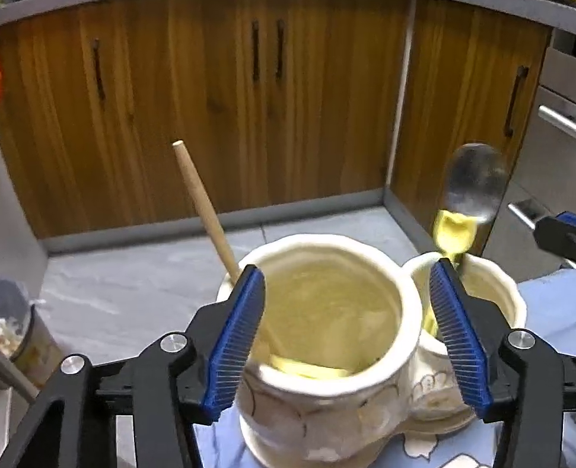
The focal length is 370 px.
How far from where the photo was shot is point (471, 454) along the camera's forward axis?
0.215 m

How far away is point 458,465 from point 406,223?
1007mm

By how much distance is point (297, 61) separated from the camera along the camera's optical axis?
2.869ft

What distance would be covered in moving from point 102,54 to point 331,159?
0.732 metres

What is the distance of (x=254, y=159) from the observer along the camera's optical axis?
1038mm

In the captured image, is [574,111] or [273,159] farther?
[273,159]

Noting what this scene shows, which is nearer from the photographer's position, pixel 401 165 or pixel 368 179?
pixel 401 165

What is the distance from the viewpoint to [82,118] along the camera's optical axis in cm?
82.1

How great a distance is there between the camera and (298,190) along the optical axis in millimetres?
1151

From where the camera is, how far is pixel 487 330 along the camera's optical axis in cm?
7.8

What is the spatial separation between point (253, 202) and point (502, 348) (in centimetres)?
108.7

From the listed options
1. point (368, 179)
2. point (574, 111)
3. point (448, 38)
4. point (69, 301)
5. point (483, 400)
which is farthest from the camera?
point (368, 179)

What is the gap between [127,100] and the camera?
0.828 meters

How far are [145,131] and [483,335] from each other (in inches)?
38.19

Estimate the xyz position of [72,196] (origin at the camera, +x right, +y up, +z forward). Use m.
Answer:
(-0.650, 0.086, 0.955)

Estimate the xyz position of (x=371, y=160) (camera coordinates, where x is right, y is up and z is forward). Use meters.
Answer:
(0.267, 0.237, 1.142)

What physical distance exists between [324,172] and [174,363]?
3.562 ft

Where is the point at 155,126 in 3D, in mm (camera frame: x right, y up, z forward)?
(-360, 270, 895)

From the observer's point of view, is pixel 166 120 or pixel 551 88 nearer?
pixel 551 88

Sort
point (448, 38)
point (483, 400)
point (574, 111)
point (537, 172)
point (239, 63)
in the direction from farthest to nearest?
point (239, 63) > point (448, 38) > point (537, 172) > point (574, 111) > point (483, 400)

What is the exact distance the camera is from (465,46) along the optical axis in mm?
677

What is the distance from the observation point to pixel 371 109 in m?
1.016

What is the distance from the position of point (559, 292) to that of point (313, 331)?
303mm
